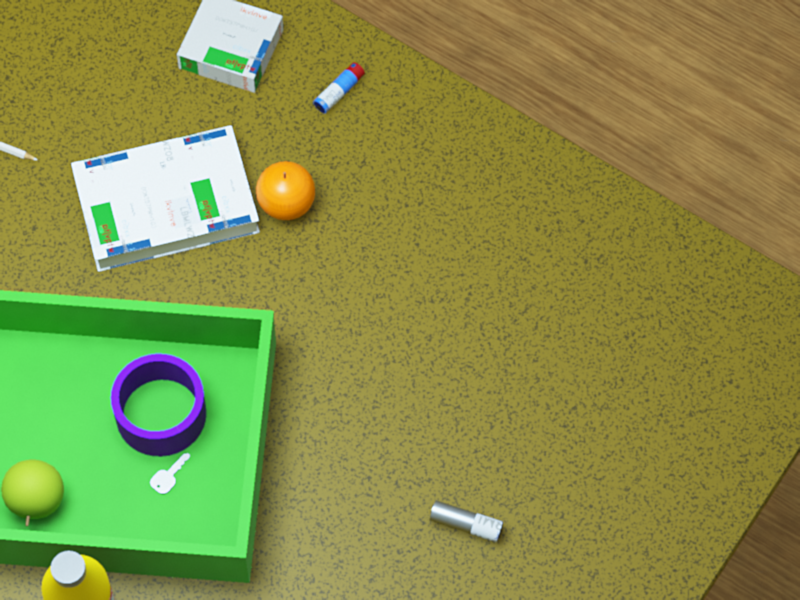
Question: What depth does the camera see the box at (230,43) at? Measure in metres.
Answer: 2.40 m

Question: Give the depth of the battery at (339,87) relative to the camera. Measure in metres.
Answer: 2.39 m

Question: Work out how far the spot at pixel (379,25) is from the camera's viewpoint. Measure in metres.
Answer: 3.39 m

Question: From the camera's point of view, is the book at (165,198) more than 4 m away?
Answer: No

